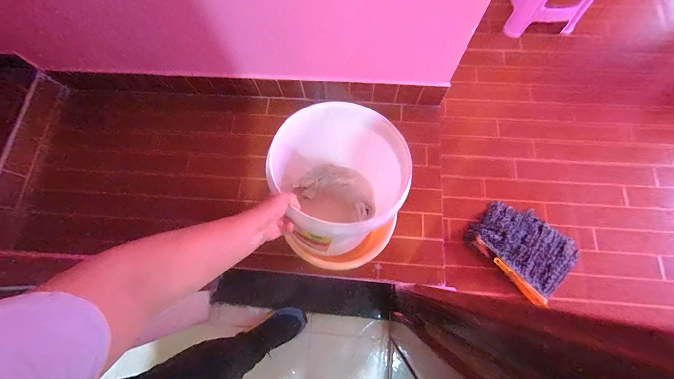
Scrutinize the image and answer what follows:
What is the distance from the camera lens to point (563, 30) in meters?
1.366

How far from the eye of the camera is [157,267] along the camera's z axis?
0.955 ft

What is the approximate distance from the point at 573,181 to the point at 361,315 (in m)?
1.091

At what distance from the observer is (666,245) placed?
3.846 ft

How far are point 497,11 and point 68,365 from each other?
1766 mm

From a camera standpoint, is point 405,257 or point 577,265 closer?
point 405,257

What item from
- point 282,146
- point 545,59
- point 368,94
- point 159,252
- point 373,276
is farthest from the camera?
point 545,59

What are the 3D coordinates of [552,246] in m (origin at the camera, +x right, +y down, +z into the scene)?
(0.884, 0.232, 1.178)

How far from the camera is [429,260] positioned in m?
1.120

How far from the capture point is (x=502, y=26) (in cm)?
137.6

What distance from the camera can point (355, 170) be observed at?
819 millimetres

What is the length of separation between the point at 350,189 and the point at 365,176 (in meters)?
0.058

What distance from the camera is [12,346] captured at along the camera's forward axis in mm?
157

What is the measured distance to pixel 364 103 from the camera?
4.019 ft

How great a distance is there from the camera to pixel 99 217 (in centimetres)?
109.2

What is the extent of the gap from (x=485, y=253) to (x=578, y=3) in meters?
1.130

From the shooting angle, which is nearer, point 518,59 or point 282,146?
point 282,146

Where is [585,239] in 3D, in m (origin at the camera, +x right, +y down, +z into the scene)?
(1.024, 0.205, 1.182)

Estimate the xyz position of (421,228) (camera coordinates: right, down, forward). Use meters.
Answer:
(0.338, 0.154, 1.149)

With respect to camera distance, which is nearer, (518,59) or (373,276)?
(373,276)

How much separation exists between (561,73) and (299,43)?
1.212 metres

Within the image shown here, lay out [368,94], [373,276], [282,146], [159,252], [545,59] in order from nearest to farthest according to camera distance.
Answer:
[159,252] → [282,146] → [373,276] → [368,94] → [545,59]

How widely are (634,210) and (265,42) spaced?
1.657 meters
